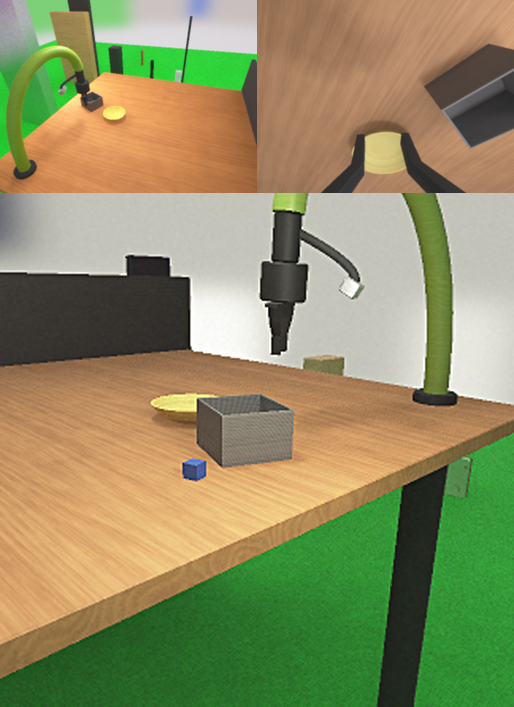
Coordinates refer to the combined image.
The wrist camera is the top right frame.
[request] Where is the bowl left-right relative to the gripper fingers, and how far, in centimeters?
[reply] Best guess: 1.8 cm right.
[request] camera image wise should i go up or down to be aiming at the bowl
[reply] Direction: down.
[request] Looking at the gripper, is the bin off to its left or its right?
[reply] The answer is right.
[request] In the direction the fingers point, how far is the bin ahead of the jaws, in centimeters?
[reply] Something like 10.7 cm.
